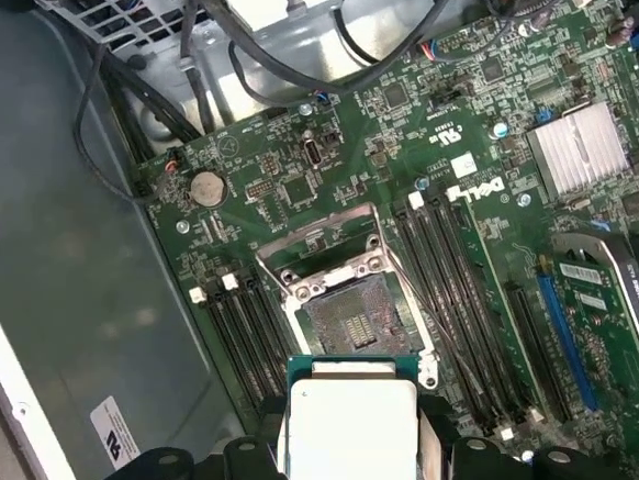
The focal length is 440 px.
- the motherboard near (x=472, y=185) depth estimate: 26.2 cm.
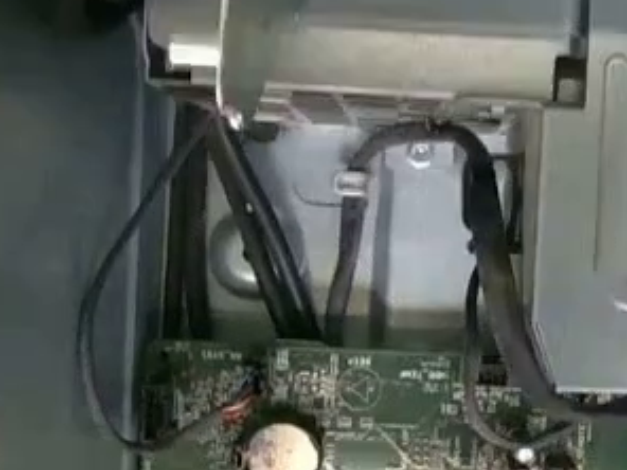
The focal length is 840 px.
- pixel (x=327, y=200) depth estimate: 25.7 cm.
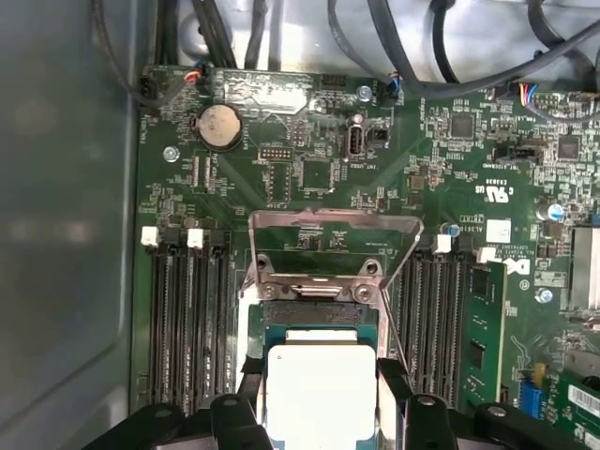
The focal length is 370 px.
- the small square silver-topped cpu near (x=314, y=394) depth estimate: 14.6 cm.
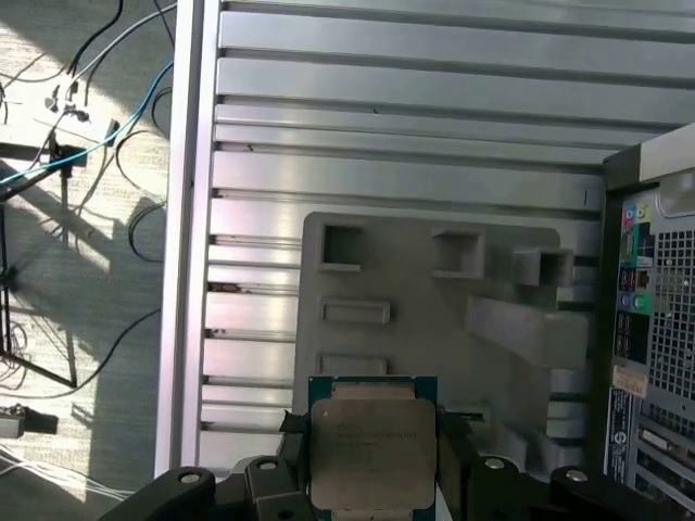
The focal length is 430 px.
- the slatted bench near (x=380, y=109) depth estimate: 37.0 cm.
